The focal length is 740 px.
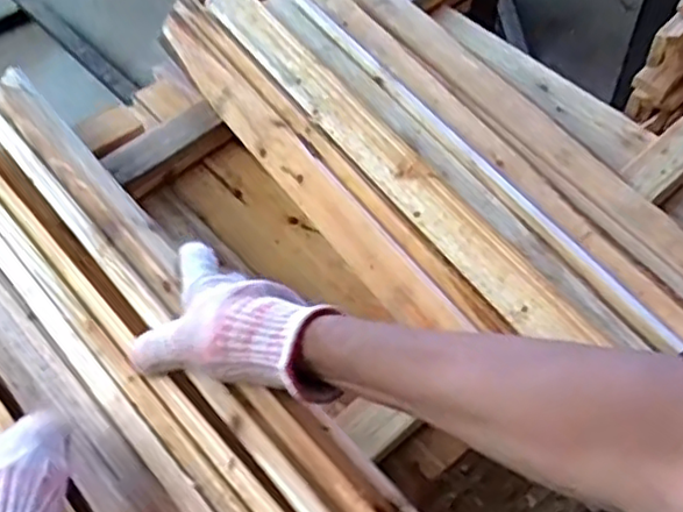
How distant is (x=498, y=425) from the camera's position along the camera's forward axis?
0.37m

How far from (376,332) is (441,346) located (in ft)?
0.12

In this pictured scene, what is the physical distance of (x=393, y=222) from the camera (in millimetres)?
604

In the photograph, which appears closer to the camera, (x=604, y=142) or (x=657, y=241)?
(x=657, y=241)

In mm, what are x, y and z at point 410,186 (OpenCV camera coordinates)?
(57, -57, 608)

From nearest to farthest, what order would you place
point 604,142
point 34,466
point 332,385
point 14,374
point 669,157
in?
point 34,466
point 332,385
point 14,374
point 669,157
point 604,142

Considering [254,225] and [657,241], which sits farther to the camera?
[254,225]

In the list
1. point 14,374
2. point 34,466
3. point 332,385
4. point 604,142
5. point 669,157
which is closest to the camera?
point 34,466

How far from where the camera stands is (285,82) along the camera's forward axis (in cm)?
70.0

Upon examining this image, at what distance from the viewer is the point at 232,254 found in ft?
2.21

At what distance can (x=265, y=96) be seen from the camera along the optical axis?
2.300ft

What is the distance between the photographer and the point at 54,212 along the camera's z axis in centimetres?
57.8

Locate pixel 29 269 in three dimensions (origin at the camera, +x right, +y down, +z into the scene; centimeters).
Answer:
(-23.4, 1.0, 56.5)

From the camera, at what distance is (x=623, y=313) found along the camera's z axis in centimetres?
54.9

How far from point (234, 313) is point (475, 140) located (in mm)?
317

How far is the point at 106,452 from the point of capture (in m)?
0.48

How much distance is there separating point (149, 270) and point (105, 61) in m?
1.89

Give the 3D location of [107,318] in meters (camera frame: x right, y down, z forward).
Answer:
(-0.167, 0.044, 0.534)

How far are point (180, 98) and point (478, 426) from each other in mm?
538

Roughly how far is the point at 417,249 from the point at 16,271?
12.04 inches

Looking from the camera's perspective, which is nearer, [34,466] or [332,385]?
[34,466]

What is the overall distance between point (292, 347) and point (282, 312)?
0.112 ft

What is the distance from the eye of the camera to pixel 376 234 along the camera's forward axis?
0.60m
